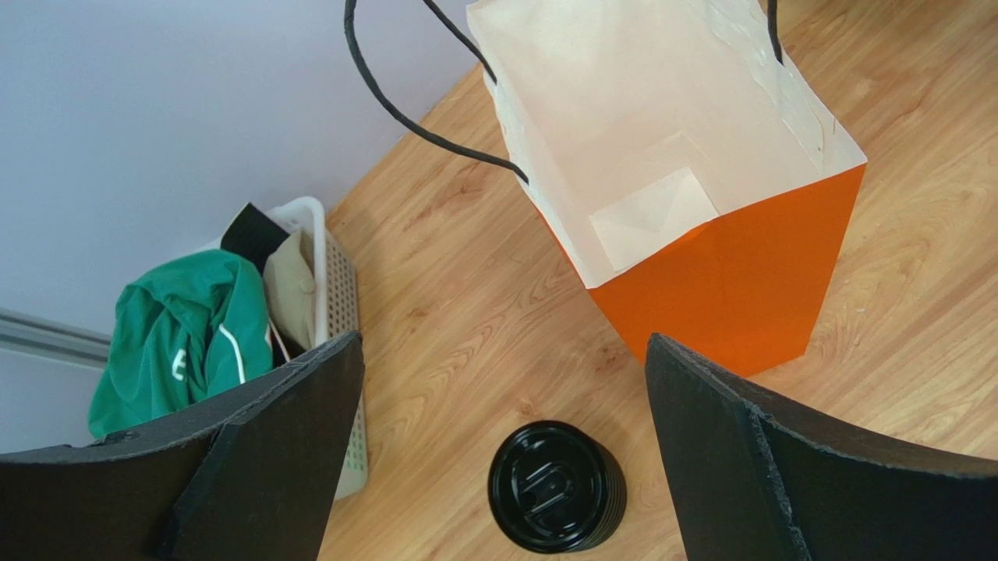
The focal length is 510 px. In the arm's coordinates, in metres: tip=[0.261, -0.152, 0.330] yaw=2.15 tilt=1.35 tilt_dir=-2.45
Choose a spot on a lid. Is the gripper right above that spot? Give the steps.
Lid: at (557, 485)
Spot straight below the gripper: (676, 465)
Offset right in the picture ≈ -0.077 m
Offset up in the picture ≈ -0.019 m
Picture right, in the arm's axes = (cos(yaw), sin(yaw)) = (cos(2.15), sin(2.15)) = (-0.547, 0.837)
Picture up, in the arm's axes = (-sin(yaw), cos(yaw)) = (-0.837, -0.547)
Move = offset right × picture right + offset up × picture up = -0.077 × (-0.547, 0.837) + (-0.019) × (-0.837, -0.547) = (0.058, -0.054) m
Goal = tip + move = (0.261, -0.152) + (0.058, -0.054) = (0.319, -0.206) m
Distance to move = √(0.058² + (-0.054)²) = 0.079 m
Lined up (within 0.02 m)? 0.079 ≥ 0.02, so no
